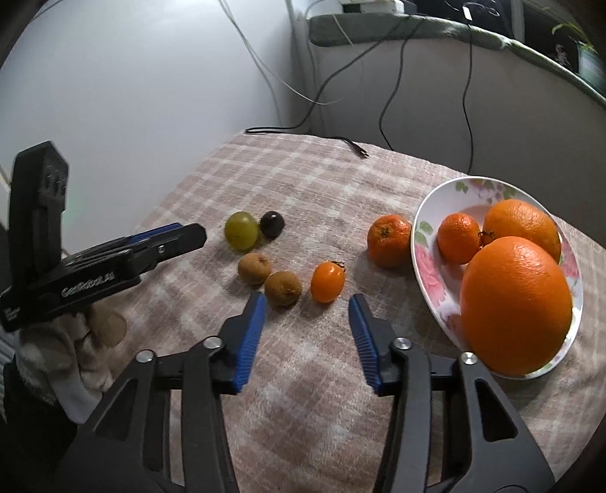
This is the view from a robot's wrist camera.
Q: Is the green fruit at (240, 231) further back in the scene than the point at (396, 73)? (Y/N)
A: N.
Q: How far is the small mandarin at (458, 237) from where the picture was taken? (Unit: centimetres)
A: 13.5 cm.
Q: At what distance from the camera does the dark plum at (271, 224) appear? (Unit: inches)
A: 8.2 in.
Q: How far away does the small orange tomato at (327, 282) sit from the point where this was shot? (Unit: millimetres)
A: 157 mm.
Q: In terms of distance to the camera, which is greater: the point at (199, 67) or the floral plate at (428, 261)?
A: The point at (199, 67).
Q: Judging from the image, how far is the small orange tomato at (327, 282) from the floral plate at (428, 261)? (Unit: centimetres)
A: 7.1 cm.
